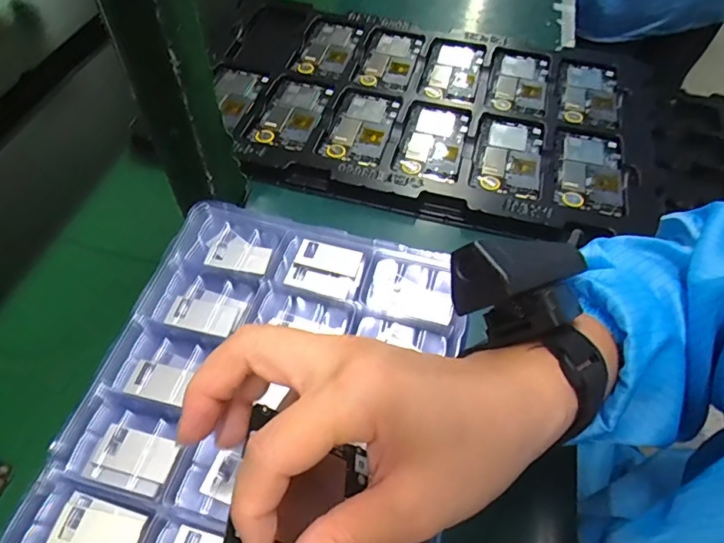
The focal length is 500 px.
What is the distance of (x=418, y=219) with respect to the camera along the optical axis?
1.660 ft

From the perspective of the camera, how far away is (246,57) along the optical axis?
2.038ft

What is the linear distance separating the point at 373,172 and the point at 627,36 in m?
0.880

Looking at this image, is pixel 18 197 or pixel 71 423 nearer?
pixel 71 423

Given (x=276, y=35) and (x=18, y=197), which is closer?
(x=18, y=197)

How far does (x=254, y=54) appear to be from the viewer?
62.2cm

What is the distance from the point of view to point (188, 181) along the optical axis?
0.400 metres

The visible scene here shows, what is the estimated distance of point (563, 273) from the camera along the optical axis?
9.07 inches

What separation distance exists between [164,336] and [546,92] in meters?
0.537

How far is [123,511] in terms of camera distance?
0.254 m

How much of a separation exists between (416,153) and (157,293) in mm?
333

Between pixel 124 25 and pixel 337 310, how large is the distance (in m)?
0.219

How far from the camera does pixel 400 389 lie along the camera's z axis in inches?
6.74

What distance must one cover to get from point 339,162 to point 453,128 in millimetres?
148

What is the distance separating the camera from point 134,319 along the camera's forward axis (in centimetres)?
30.8

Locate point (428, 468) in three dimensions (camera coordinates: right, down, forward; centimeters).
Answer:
(2.2, 6.6, 17.1)

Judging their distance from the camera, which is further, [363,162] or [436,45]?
[436,45]

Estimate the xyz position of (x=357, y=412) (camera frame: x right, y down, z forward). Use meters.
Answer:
(-0.001, 0.047, 0.166)

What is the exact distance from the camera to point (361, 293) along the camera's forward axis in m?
0.338

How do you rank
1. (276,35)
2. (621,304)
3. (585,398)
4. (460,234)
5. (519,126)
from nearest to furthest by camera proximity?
(585,398)
(621,304)
(460,234)
(519,126)
(276,35)

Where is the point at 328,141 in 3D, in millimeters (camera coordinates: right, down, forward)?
(-37, -143, 547)

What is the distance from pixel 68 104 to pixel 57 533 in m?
0.491

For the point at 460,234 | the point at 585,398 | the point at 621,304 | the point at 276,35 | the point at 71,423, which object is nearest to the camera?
the point at 585,398
